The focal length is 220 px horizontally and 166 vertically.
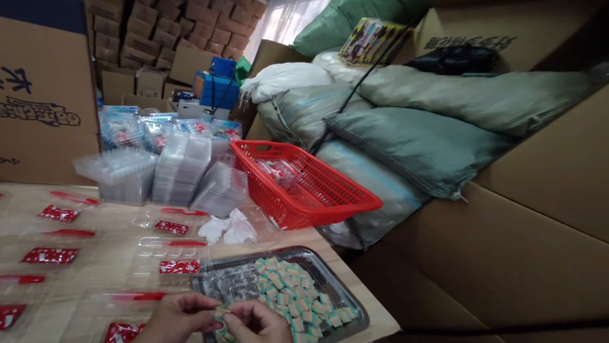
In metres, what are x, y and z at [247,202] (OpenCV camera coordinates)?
(-0.172, 0.127, 0.644)

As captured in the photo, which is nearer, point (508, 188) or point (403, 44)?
point (508, 188)

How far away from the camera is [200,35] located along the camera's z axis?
2.810m

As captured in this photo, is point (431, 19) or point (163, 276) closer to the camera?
point (163, 276)

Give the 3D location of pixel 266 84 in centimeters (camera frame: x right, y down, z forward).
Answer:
(-20.6, -62.5, 116.5)

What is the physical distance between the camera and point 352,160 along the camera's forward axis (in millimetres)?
851

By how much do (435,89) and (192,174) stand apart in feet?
2.580

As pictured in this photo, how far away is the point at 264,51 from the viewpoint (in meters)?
1.252

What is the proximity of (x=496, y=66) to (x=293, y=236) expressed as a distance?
90.4 cm

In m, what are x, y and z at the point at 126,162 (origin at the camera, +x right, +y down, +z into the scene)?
(-0.388, -0.027, 0.385)

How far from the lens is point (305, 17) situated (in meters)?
2.748

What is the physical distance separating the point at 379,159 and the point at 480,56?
1.658 ft

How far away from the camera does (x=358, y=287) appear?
54.4 centimetres

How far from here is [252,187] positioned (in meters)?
0.662

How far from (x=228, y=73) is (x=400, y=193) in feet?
5.057

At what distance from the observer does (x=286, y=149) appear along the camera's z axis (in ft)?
3.020

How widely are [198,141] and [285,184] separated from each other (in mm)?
413

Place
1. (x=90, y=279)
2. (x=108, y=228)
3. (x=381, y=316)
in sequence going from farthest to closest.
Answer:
1. (x=381, y=316)
2. (x=108, y=228)
3. (x=90, y=279)

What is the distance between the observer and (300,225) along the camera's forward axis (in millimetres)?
595

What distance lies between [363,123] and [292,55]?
2.611 feet

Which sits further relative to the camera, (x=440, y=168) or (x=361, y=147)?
(x=361, y=147)

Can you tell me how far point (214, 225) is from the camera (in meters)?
0.490

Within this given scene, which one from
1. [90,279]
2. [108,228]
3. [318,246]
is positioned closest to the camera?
[90,279]
